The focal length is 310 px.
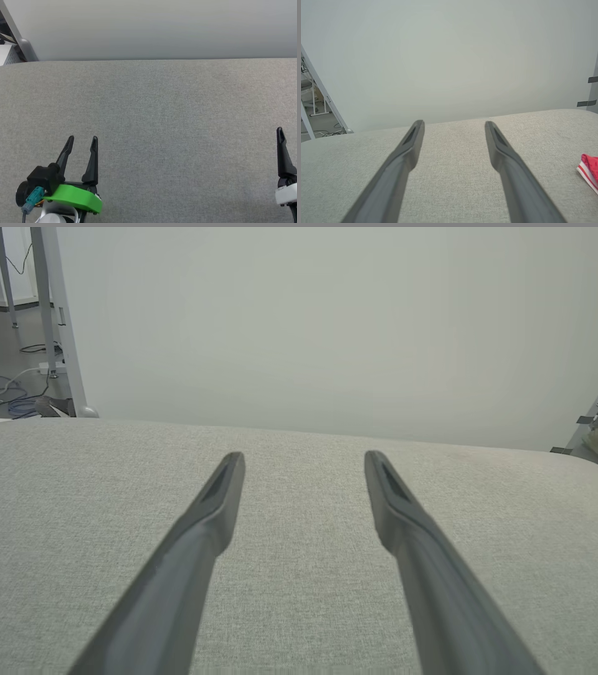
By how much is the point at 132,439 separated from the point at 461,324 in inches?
24.69

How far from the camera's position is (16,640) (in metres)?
0.176

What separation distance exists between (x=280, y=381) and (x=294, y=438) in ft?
0.794

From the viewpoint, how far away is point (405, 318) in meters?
0.590

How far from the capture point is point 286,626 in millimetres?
212

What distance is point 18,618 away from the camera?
7.29 inches

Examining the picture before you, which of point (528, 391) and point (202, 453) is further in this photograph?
point (528, 391)

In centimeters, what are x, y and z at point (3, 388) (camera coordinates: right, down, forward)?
(-125.8, -26.5, 121.2)

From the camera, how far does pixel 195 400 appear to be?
671 mm

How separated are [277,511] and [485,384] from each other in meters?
0.610

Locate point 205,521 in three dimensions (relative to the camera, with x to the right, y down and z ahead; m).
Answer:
(-0.024, 0.018, 0.076)

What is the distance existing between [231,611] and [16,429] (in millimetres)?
387

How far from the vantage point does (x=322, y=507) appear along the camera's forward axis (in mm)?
315

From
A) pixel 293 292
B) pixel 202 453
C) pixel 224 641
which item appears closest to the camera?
pixel 224 641

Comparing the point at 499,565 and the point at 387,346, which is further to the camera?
the point at 387,346

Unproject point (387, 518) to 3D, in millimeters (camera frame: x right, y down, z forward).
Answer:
(24, 18, 82)

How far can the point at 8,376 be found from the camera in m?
1.314

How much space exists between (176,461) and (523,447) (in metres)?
0.824

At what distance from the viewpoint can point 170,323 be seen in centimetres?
58.2

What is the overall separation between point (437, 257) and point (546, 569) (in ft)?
1.721

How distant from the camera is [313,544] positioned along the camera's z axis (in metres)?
0.273

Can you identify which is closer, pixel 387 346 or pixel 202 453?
pixel 202 453

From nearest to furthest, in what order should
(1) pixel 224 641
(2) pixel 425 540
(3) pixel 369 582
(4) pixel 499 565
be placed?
(2) pixel 425 540 < (1) pixel 224 641 < (3) pixel 369 582 < (4) pixel 499 565
